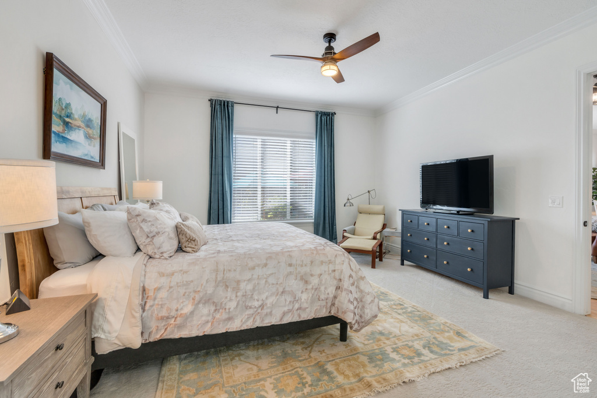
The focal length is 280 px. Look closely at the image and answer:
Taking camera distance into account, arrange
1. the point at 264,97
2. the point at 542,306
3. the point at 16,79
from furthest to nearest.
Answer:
the point at 264,97 > the point at 542,306 > the point at 16,79

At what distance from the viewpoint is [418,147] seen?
186 inches

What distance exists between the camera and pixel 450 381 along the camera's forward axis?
5.65 feet

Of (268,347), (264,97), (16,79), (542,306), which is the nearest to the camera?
(16,79)

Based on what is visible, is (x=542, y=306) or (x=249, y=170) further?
(x=249, y=170)

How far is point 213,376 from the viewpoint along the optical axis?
5.82 ft

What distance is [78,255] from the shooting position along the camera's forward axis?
1.73m

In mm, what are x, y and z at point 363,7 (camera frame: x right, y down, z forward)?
(582, -1713, 2506)

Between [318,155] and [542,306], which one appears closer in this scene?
[542,306]

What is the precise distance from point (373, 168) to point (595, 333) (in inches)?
160

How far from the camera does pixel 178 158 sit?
4605 mm

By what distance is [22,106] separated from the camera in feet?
5.36

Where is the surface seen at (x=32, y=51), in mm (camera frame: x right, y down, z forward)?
(-1623, -901, 1709)

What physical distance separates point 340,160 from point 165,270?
4393mm

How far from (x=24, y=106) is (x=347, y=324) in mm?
2542

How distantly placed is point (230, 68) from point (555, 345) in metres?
4.40

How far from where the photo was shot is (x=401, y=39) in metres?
3.02

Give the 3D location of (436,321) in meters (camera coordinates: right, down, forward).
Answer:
(1.23, 1.10, 2.50)

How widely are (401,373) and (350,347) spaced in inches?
16.2

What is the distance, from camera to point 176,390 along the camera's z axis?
5.40 feet

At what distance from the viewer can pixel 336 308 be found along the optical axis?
2.04 m

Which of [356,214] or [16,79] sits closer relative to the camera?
[16,79]

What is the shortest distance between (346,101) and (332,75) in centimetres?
237
